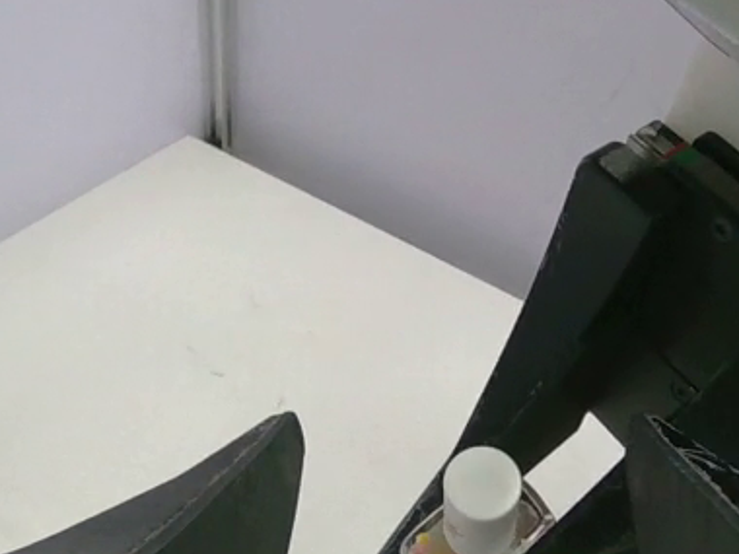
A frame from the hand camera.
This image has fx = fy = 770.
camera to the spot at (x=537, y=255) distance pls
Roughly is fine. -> About 89 centimeters from the camera.
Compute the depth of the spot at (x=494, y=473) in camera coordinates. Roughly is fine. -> Looks like 16 centimeters.
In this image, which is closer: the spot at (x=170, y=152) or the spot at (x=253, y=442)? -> The spot at (x=253, y=442) sits closer.
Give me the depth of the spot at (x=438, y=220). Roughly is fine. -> Maybe 95 centimeters.
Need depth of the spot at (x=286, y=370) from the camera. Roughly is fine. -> I'd estimate 75 centimeters.
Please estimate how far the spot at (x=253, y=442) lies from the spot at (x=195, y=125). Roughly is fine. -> 95 centimeters
